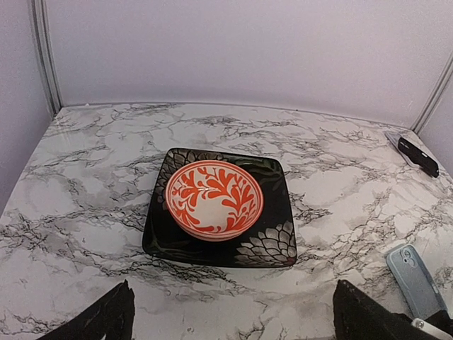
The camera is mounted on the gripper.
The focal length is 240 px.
What's the distance to the phone @ 408,268 from the camera position?
I'd estimate 30.0 cm.

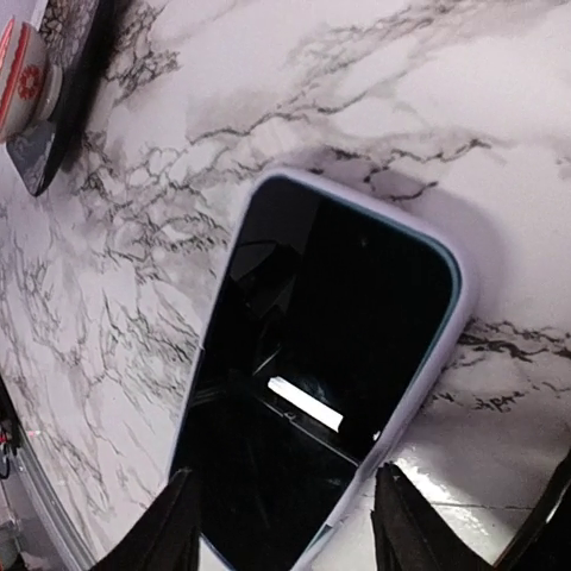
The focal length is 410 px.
What's the distance to the phone @ 344,303 from the camera position?
I'd estimate 10.3 cm.

